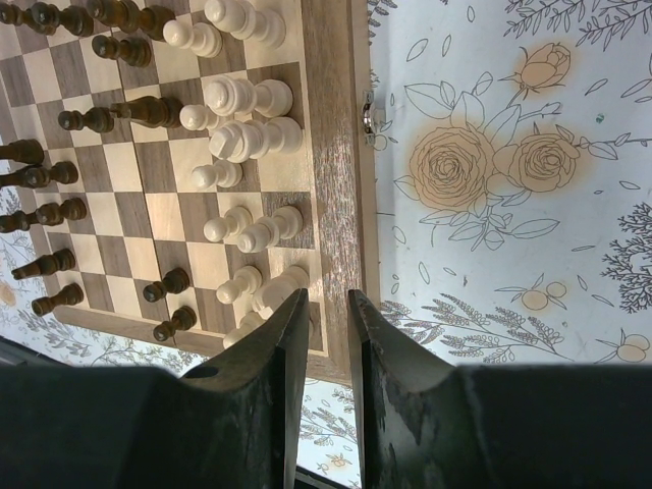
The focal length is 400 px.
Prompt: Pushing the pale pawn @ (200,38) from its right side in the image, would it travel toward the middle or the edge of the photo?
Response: The edge

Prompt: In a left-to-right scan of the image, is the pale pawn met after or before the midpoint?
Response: Before

